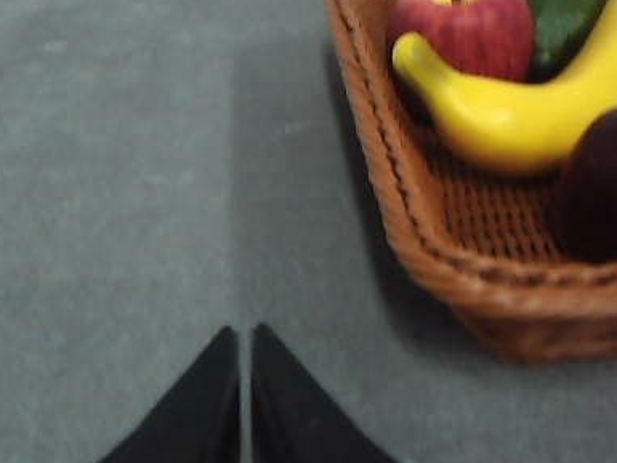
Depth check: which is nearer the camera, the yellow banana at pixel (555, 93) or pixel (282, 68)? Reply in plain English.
Of the yellow banana at pixel (555, 93) and pixel (282, 68), the one in front from the camera's view is the yellow banana at pixel (555, 93).

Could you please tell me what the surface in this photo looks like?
A plain, dark grey surface

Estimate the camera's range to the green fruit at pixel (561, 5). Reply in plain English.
Along the camera's viewing axis, the green fruit at pixel (561, 5) is 37.0 centimeters out.

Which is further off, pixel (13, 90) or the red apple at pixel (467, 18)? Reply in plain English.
Comparing how far pixel (13, 90) and the red apple at pixel (467, 18) are from the camera, the farther is pixel (13, 90).

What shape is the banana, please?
Long and curved

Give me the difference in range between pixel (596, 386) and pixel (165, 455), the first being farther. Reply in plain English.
The difference in camera distance, pixel (596, 386) minus pixel (165, 455), is 17.6 centimeters.

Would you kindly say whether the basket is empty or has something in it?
The basket has fruit in it.

